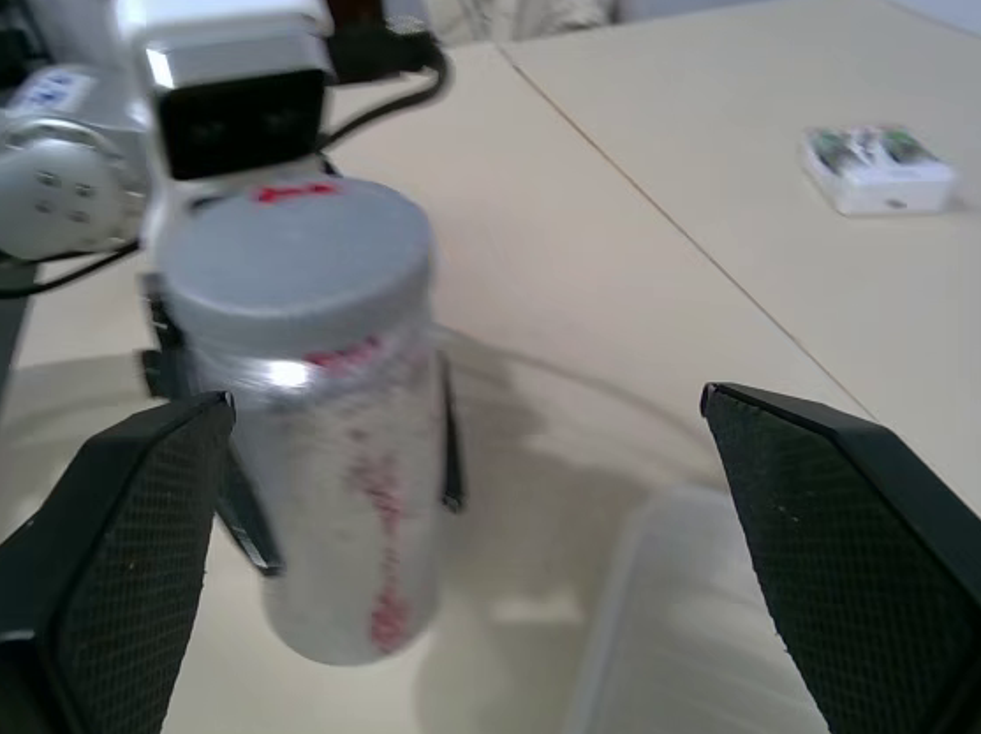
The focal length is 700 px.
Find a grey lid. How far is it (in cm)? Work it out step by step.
Pixel: (289, 266)
Edges: (166, 294), (432, 239)
Apparent size = √((432 − 166)² + (294 − 239)²) = 272 px
Actual size ≈ 5.0 cm
Distance from the camera = focal length × actual size / apparent size = 700 × 5.0 / 272 = 12.9 cm
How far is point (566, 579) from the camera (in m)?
0.268
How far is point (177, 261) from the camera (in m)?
0.131
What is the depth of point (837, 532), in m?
0.072
